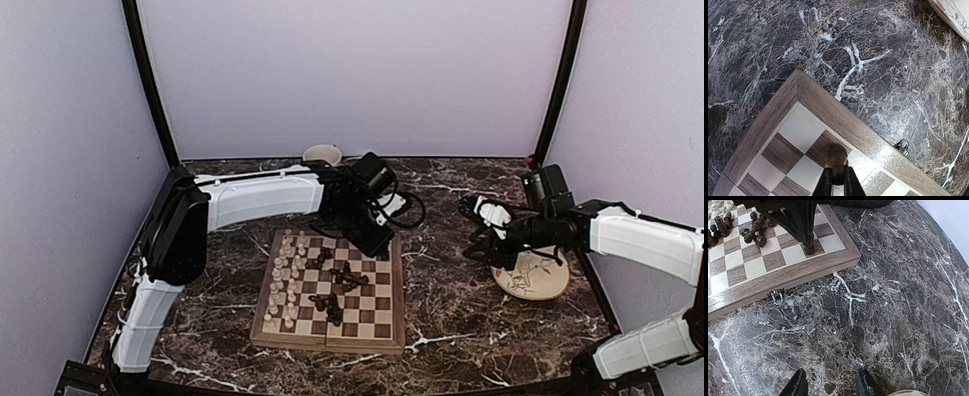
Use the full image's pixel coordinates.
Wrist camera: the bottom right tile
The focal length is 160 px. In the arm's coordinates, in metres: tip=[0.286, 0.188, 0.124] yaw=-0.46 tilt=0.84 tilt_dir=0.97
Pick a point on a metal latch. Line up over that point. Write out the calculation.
Metal latch: at (776, 295)
Spot straight below the gripper: (818, 365)
Error right in the picture ~ -0.064 m
Error up in the picture ~ 0.095 m
Picture right, in the arm's axes = (cos(yaw), sin(yaw)) = (cos(-0.46), sin(-0.46)) = (0.896, -0.444)
Picture up, in the arm's axes = (-sin(yaw), cos(yaw)) = (0.444, 0.896)
Move = error right * picture right + error up * picture up = -0.064 * (0.896, -0.444) + 0.095 * (0.444, 0.896) = (-0.015, 0.114) m
New position = tip + move = (0.286, 0.188) + (-0.015, 0.114) = (0.271, 0.302) m
Length of the move = sqrt((-0.015)**2 + 0.114**2) = 0.115 m
Lined up before the move (within 0.02 m)? 0.115 >= 0.02, so no
